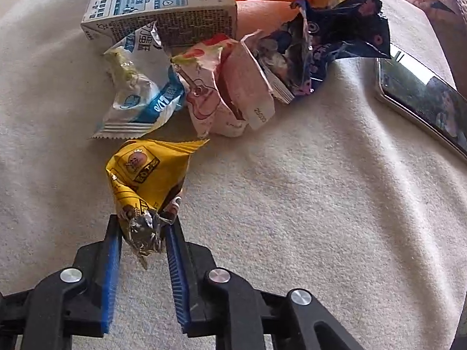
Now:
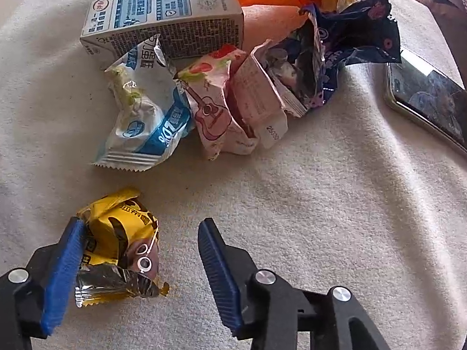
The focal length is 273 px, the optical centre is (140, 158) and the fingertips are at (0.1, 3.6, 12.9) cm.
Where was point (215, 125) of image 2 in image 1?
[205, 105]
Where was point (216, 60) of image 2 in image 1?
[208, 47]
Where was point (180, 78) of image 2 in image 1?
[174, 62]
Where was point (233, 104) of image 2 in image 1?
[222, 87]
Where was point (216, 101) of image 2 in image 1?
[206, 83]
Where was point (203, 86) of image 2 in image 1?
[195, 69]
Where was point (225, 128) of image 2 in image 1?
[214, 107]
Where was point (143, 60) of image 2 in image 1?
[140, 44]
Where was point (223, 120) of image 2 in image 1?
[213, 100]
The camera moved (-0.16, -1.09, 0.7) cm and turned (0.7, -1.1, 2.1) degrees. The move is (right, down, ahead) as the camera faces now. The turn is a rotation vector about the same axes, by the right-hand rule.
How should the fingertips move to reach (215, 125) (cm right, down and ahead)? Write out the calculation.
Match in image 1: (205, 105)
Lens distortion: small
Corrected for the turn = (205, 105) rotated by (-0.7, 1.1, -2.1) degrees = (208, 106)
Shift in y = 106 - 125 = -19 px
Pixels from centre = 106 - 158 = -52 px
Depth = (focal length * move down - pixels from centre * move ahead) / shift = (273 * (-1.09) - (-52) * 0.7) / (-19) = (-297.57 - (-36.4)) / (-19) = -261.17 / (-19) = 13.7 cm
Right of the camera = (x - centre x) * depth / focal length = (215 - 140) * 13.7 / 273 = 3.8 cm
Down from the camera = (y - centre y) * depth / focal length = (125 - 158) * 13.7 / 273 = -1.7 cm
From the fingertips = (right, down, depth) - fingertips = (3.8, -1.7, 13.7) - (0.1, 3.6, 12.9) = (3.7, -5.3, 0.8) cm
Between the fingers? no
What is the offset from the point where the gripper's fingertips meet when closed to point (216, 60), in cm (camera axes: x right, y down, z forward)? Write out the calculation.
Match in image 1: (208, 47)
Lens distortion: too large to triangulate
Depth ≈ 14.4 cm
Right of the camera ≈ 4.3 cm
Down from the camera ≈ -5.6 cm
From the fingertips = (right, down, depth) - fingertips = (4.3, -5.6, 14.4) - (0.1, 3.6, 12.9) = (4.2, -9.2, 1.5) cm
Between the fingers? no
